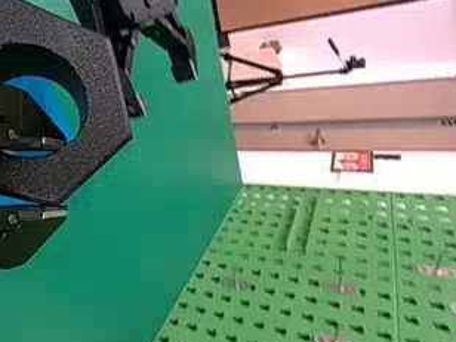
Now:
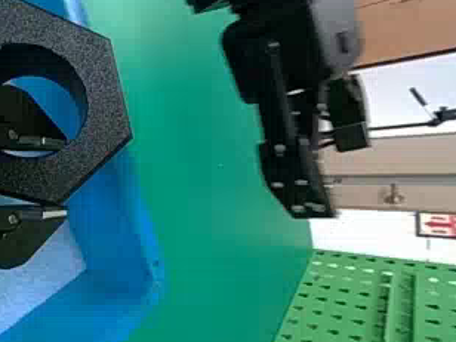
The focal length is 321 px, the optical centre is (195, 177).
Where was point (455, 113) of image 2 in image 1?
[362, 62]
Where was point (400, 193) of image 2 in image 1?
[322, 136]
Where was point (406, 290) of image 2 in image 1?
[309, 210]
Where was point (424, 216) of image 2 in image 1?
[338, 155]
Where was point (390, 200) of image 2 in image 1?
[314, 143]
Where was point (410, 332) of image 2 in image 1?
[306, 239]
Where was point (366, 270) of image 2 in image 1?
[282, 197]
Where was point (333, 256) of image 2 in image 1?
[258, 188]
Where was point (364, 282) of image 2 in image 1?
[279, 206]
